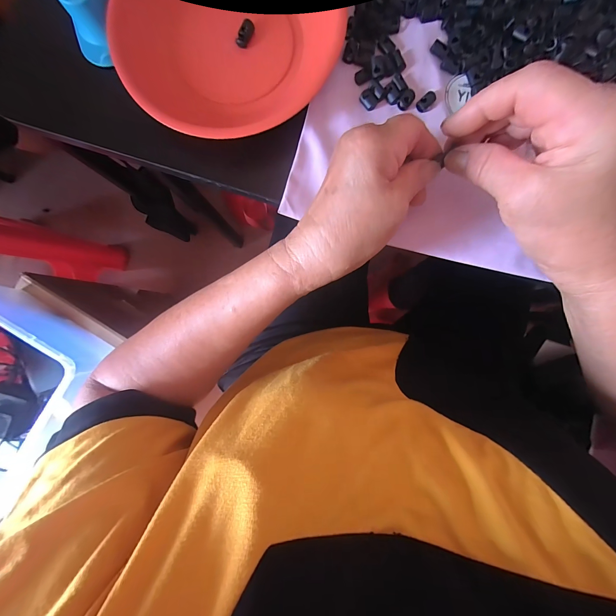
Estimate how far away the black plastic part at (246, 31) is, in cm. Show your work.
Edges: (251, 20), (239, 47)
Actual size ~ 2.7 cm
Size in the image = sqrt((251 - 239)**2 + (47 - 20)**2) = 30 px
Focal length ~ 280 px
Depth = focal length * actual size / size in the image = 280 * 2.7 / 30 = 25.2 cm
